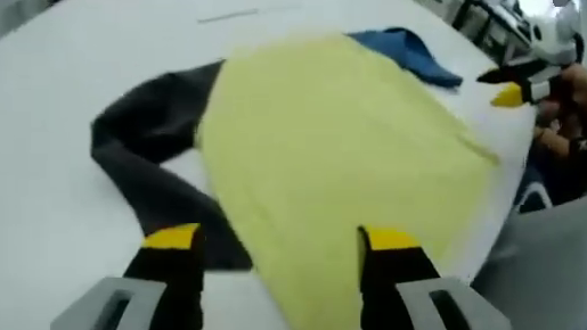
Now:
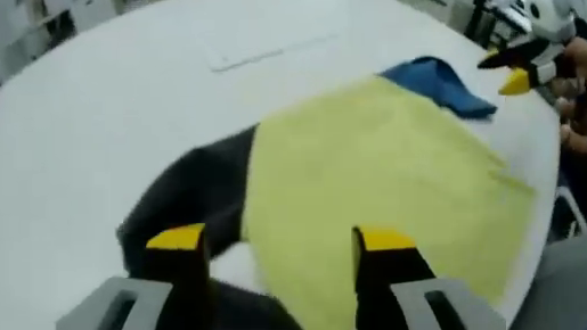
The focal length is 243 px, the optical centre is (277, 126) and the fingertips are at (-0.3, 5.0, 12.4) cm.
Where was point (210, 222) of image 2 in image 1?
[170, 128]
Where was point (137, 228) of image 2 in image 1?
[106, 122]
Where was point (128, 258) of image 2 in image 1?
[95, 143]
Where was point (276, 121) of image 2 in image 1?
[243, 58]
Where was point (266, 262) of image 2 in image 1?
[216, 170]
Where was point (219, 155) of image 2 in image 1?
[188, 80]
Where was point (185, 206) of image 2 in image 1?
[150, 113]
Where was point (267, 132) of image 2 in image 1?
[233, 66]
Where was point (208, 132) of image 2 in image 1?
[182, 66]
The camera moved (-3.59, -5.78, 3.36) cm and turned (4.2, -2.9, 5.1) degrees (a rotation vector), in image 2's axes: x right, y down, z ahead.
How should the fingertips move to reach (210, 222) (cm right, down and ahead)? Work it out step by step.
Same point in image 1: (170, 128)
Lens distortion: too large to triangulate
Depth by eye ≈ 20.3 cm
Right of the camera ≈ -6.2 cm
Down from the camera ≈ 8.8 cm
From the fingertips = (right, down, depth) − fingertips = (-6.2, 8.8, 20.3) − (-0.3, 5.0, 12.4) = (-5.9, 3.8, 7.9) cm
If I closed now, would that point be between the fingertips? no
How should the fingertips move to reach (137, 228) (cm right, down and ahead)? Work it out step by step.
Same point in image 1: (106, 122)
Lens distortion: too large to triangulate
Depth by eye ≈ 15.8 cm
Right of the camera ≈ -11.3 cm
Down from the camera ≈ 8.1 cm
From the fingertips = (right, down, depth) − fingertips = (-11.3, 8.1, 15.8) − (-0.3, 5.0, 12.4) = (-11.0, 3.1, 3.4) cm
If I closed now, would that point be between the fingertips? no
